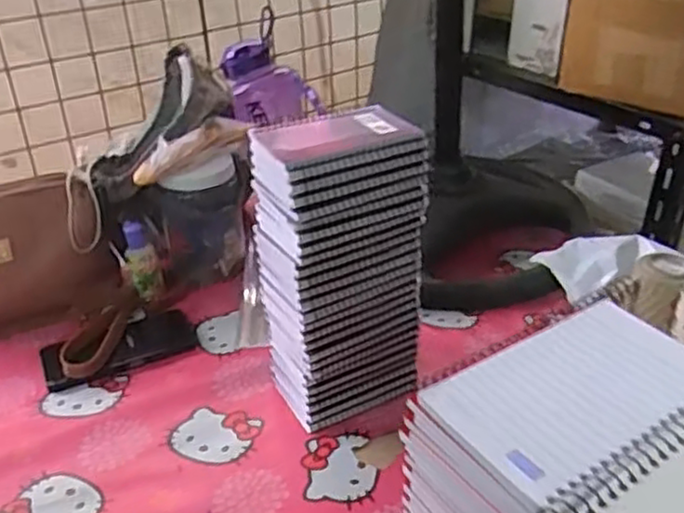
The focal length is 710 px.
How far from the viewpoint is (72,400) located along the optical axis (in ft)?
2.422

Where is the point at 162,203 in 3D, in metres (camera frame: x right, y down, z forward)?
(-0.226, -0.066, 0.889)

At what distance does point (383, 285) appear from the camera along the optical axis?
66.5cm

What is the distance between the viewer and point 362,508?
2.009 ft

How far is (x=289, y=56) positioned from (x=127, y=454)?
2.251 feet

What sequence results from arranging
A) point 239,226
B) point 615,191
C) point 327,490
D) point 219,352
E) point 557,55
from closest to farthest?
point 327,490 → point 219,352 → point 239,226 → point 557,55 → point 615,191

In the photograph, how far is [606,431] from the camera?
0.996 feet

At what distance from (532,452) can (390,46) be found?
39.65 inches

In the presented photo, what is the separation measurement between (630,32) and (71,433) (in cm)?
81.0

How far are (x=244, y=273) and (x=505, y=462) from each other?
25.55 inches

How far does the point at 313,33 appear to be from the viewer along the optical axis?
1142 millimetres

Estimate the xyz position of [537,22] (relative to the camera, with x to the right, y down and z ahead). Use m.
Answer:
(0.294, -0.351, 1.065)

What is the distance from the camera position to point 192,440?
27.17 inches

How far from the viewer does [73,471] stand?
657 millimetres

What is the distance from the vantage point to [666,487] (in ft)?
0.920

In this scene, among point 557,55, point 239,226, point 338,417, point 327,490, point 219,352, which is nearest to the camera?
point 327,490

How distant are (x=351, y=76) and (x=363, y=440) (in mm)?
715

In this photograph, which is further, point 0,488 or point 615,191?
point 615,191

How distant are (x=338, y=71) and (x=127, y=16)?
0.371 metres

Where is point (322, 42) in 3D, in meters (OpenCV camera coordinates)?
(-0.033, -0.350, 1.158)

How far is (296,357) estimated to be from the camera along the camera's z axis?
2.173ft

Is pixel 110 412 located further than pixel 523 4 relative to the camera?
No

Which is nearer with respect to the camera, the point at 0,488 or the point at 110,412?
the point at 0,488
